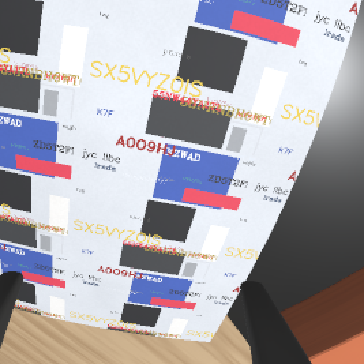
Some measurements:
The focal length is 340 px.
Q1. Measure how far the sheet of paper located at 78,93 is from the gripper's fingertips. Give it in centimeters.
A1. ~6.4 centimeters

